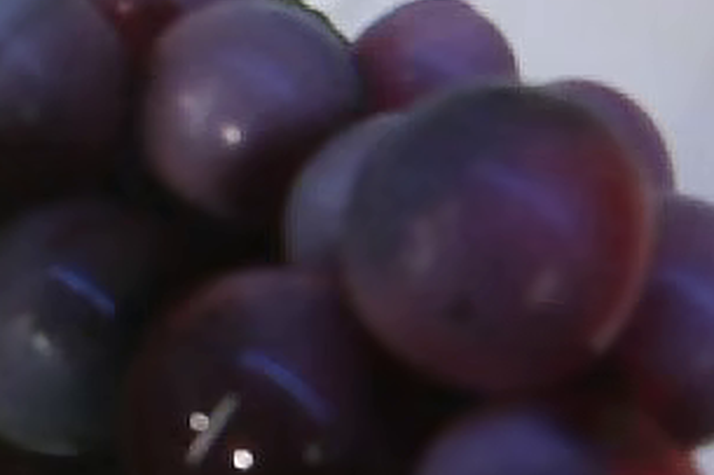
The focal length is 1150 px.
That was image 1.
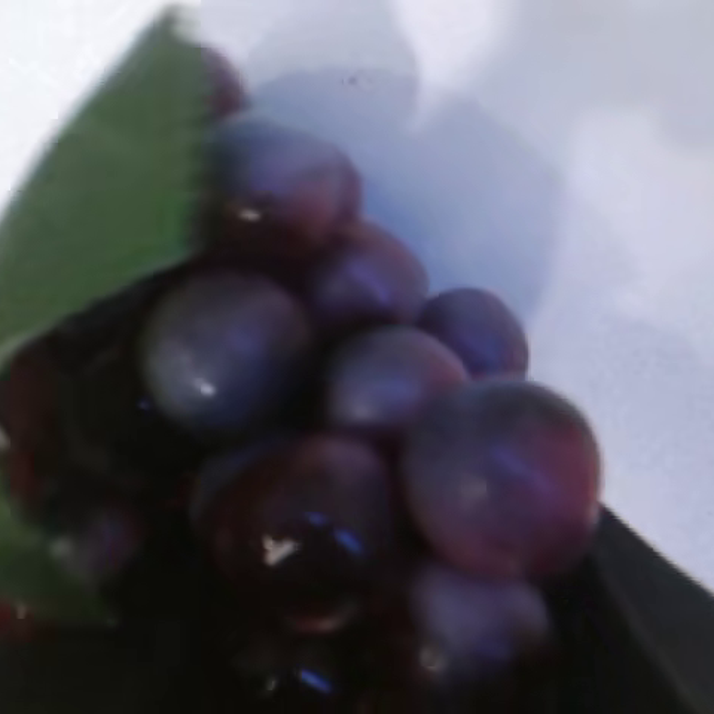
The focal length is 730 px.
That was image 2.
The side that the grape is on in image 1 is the right.
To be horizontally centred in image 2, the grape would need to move left.
